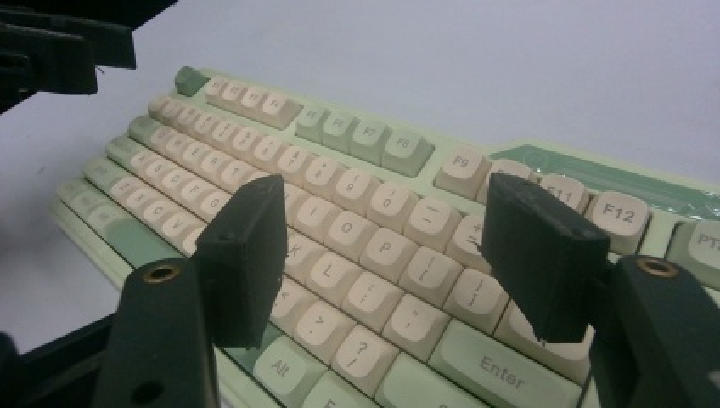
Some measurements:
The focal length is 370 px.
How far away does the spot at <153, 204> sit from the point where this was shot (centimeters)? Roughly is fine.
I'd estimate 19 cm.
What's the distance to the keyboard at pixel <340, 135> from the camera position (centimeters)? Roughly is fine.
Roughly 18 cm from the viewpoint.
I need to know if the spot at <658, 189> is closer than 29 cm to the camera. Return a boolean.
true
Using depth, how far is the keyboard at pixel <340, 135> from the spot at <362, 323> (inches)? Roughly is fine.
About 4 in, straight-line.
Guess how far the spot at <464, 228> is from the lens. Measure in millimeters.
The spot at <464, 228> sits about 135 mm away.
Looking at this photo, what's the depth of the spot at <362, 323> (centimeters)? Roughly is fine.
Roughly 13 cm.
